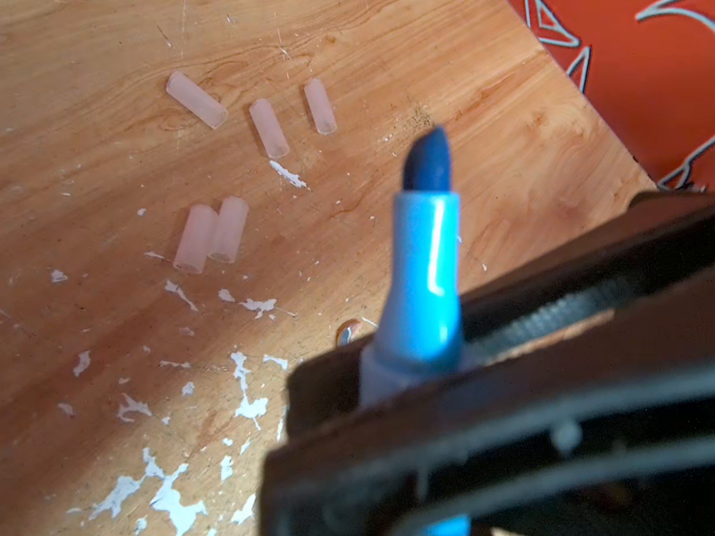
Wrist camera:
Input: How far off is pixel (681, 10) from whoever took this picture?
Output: Roughly 16.2 inches.
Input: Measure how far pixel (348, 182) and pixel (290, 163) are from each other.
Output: Roughly 1.7 inches.
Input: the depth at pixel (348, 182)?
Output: Roughly 11.9 inches.
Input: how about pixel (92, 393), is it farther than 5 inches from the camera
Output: Yes.
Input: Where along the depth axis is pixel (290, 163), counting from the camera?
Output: Roughly 11.5 inches.
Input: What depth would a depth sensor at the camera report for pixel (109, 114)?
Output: Roughly 10.3 inches.
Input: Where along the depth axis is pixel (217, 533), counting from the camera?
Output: Roughly 8.3 inches.
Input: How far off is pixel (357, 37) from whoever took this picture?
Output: Roughly 14.0 inches.
